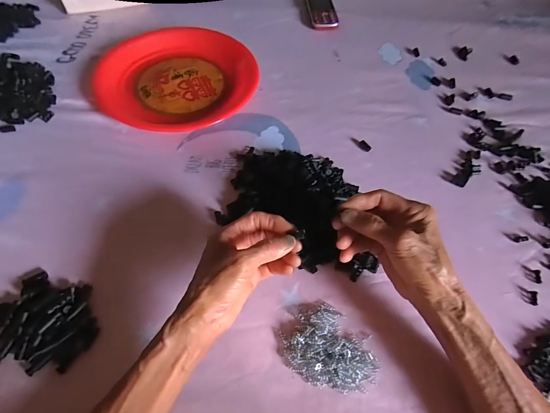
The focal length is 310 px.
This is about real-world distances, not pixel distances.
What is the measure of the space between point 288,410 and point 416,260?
0.19 meters

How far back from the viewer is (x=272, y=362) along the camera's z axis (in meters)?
0.32

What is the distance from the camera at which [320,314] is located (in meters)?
0.34

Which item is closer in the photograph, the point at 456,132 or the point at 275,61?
the point at 456,132

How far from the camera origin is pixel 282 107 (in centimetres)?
51.8

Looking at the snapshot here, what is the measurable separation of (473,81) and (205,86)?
0.47 m

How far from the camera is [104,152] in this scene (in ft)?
1.48

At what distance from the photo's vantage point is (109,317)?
0.33 metres

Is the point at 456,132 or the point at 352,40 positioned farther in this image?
the point at 352,40

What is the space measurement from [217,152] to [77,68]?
1.069ft

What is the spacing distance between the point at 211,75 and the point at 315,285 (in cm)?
39.8

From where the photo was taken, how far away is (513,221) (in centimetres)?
42.6

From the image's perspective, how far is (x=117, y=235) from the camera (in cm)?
37.7

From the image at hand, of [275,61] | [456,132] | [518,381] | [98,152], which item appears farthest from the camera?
[275,61]

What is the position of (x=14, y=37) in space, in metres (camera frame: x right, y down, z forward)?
(-0.506, -0.327, 0.602)

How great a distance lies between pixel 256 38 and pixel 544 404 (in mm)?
668

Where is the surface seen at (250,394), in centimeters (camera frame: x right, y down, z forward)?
(-2.5, 18.8, 30.3)

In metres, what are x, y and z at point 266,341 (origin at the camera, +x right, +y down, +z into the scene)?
(-0.009, 0.144, 0.325)

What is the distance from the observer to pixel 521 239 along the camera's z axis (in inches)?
16.14

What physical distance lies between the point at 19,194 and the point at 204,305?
0.34 m

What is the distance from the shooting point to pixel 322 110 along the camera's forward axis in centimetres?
52.5

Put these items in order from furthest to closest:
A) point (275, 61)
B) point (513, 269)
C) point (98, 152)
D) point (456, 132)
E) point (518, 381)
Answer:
1. point (275, 61)
2. point (456, 132)
3. point (98, 152)
4. point (513, 269)
5. point (518, 381)

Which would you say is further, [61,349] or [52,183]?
[52,183]
